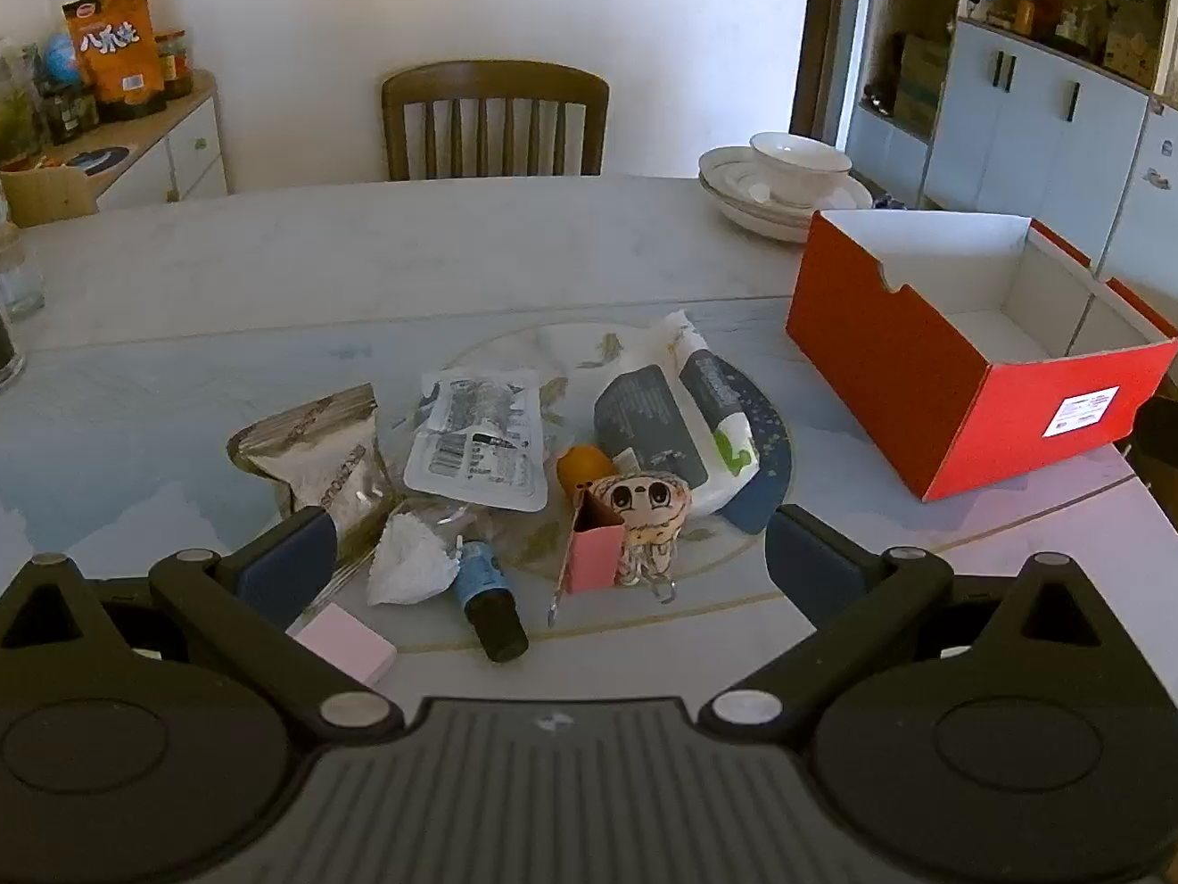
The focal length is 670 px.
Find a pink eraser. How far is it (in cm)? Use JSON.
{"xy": [348, 642], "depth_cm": 27.8}
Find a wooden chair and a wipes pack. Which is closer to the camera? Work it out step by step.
Wooden chair: at (495, 120), depth: about 131.9 cm
Wipes pack: at (680, 424), depth: about 37.3 cm
Depths: 37.3 < 131.9
Closer: wipes pack
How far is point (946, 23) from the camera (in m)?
2.29
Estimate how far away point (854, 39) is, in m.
2.73
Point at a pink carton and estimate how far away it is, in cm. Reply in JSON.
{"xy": [596, 544], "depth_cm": 30.1}
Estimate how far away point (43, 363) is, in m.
0.45
